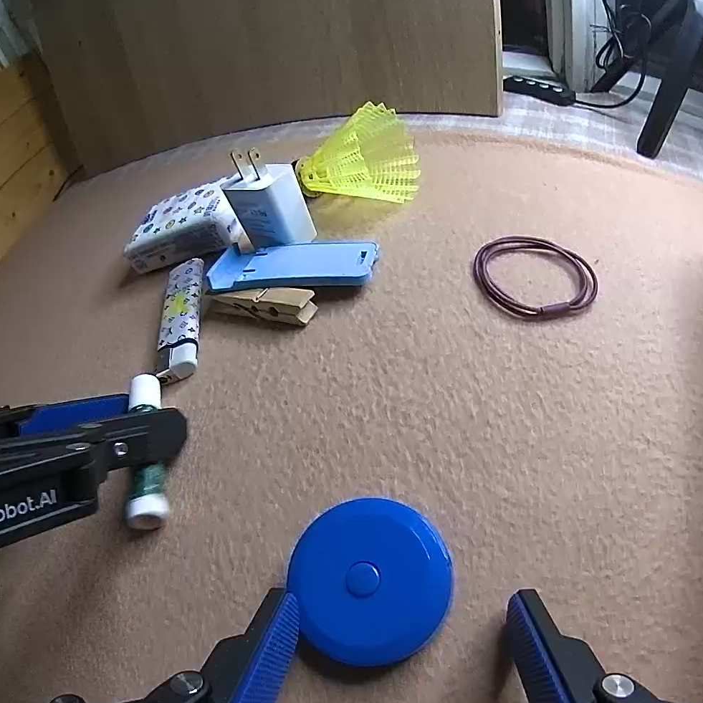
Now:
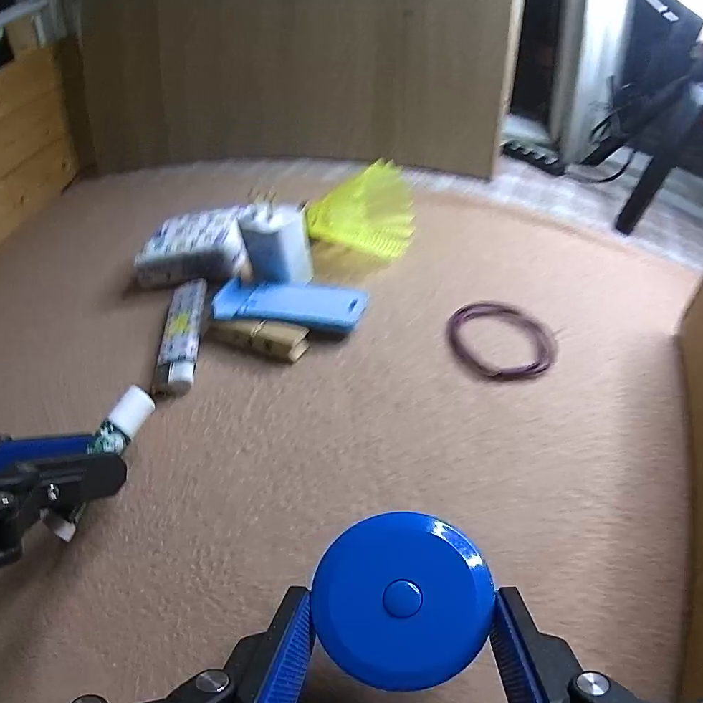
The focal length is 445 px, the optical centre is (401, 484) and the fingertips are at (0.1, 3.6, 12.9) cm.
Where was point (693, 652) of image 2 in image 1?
out of view
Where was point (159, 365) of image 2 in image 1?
[160, 351]
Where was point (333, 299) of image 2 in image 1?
[340, 254]
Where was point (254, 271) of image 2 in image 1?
[251, 238]
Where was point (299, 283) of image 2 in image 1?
[301, 243]
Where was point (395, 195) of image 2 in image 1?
[394, 138]
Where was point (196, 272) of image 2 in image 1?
[190, 250]
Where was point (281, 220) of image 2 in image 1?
[269, 177]
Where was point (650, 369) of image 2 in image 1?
[702, 296]
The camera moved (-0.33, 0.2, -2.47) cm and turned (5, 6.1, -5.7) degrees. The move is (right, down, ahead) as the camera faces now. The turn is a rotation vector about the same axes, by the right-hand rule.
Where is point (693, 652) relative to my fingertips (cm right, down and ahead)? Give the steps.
Same point in image 1: out of view, so can't triangulate
Depth ≈ 13.4 cm
Right of the camera ≈ 11.1 cm
Down from the camera ≈ 6.4 cm
Offset = (right, down, depth) − fingertips = (11.1, 6.4, 13.4) − (0.1, 3.6, 12.9) = (11.0, 2.8, 0.5) cm
Between the fingers? no
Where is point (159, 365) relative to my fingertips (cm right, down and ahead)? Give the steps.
Same point in image 1: (160, 351)
Lens distortion: noticeable, but triangulation still works here
Without the rotation = (160, 351) rotated by (-5, -6.1, 5.7) degrees = (115, 359)
Disparity in x = 115 − 159 = -44 px
Pixels from centre = 115 − 401 = -286 px
Depth = (focal length × move right − pixels from centre × move ahead) ÷ disparity = (445 × (-0.33) − (-286) × (-2.47)) ÷ (-44) = (-146.85 − 706.42) ÷ (-44) = -853.27 ÷ (-44) = 19.4 cm
Right of the camera ≈ -12.2 cm
Down from the camera ≈ -6.0 cm
Offset = (right, down, depth) − fingertips = (-12.2, -6.0, 19.4) − (0.1, 3.6, 12.9) = (-12.3, -9.6, 6.5) cm
Between the fingers? no
